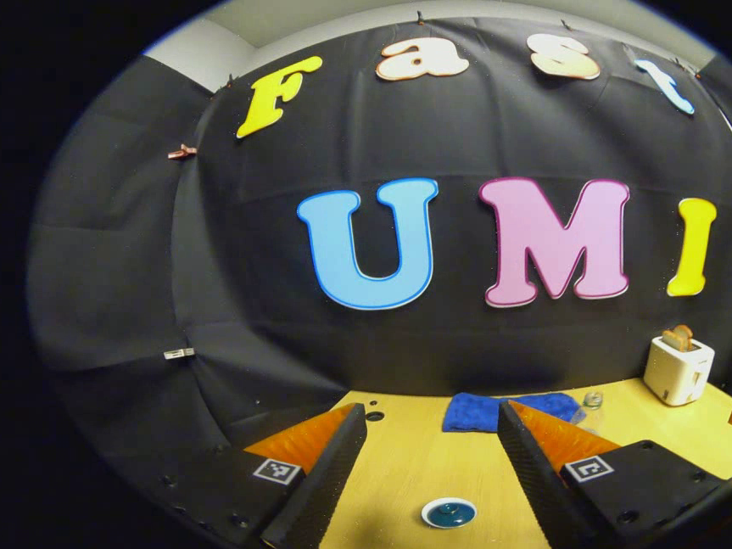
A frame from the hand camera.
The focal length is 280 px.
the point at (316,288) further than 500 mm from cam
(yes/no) yes
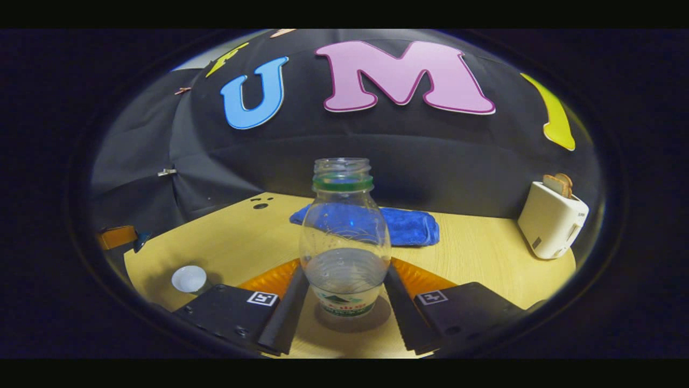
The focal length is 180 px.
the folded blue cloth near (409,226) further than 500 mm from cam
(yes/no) no
